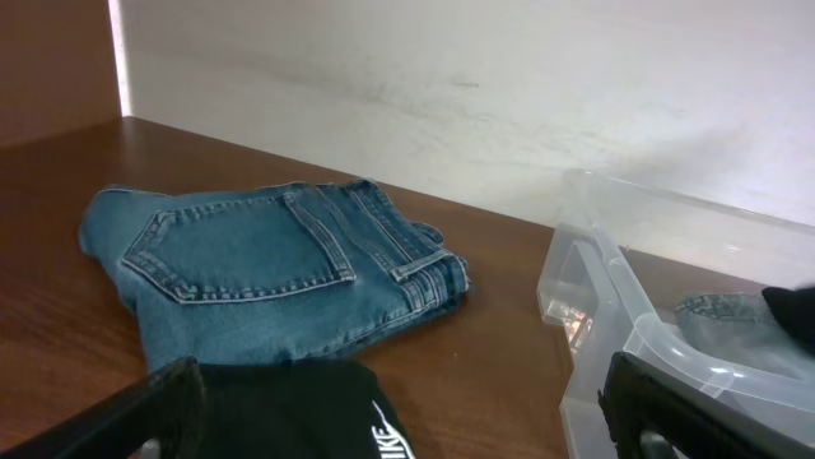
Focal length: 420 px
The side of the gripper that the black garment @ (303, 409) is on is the left.
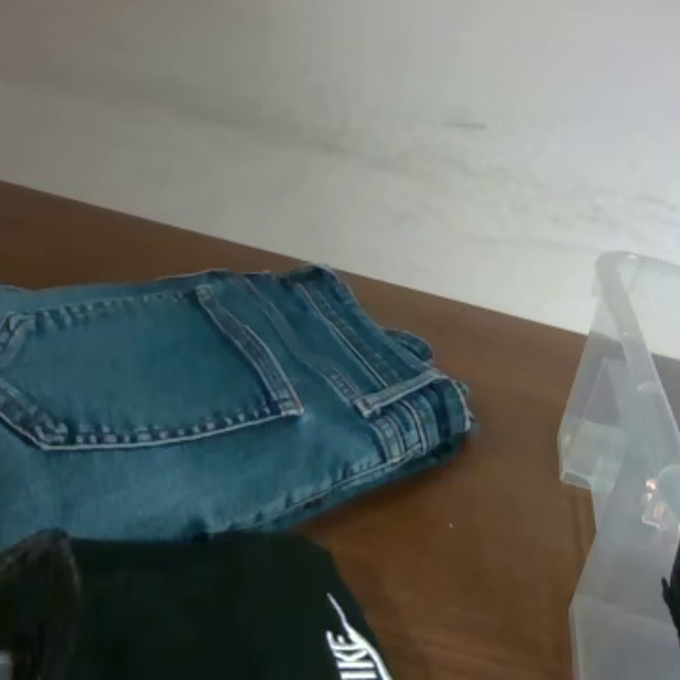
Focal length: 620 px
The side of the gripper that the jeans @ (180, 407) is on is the left.
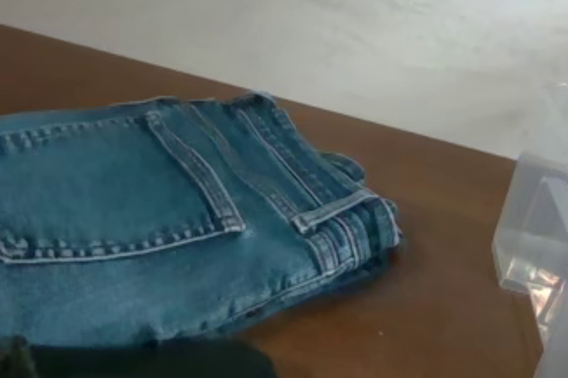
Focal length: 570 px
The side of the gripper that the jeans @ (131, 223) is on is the left.
